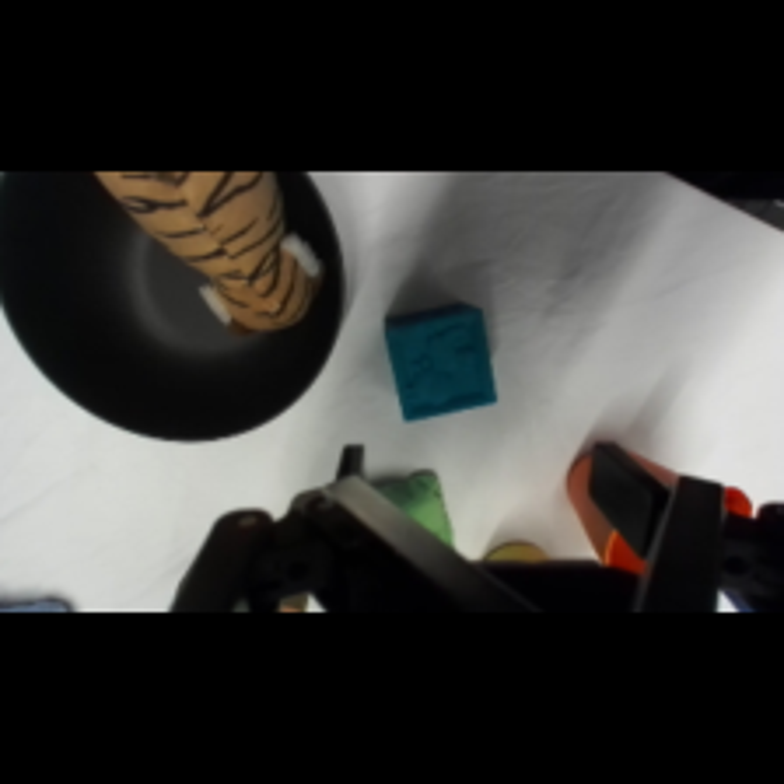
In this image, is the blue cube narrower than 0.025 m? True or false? false
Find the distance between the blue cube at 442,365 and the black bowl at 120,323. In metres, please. 0.204 m
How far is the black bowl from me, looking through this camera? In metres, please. 0.267 m
